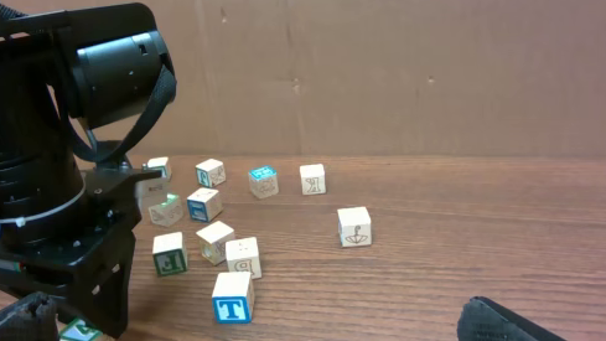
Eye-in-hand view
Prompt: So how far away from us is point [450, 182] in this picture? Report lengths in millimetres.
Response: 526

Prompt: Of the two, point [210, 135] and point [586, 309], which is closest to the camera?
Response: point [586, 309]

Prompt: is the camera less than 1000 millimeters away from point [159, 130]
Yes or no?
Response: yes

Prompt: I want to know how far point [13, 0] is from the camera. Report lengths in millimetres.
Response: 660

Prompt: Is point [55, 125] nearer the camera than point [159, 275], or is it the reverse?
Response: point [55, 125]

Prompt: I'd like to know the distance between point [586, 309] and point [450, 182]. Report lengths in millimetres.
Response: 219

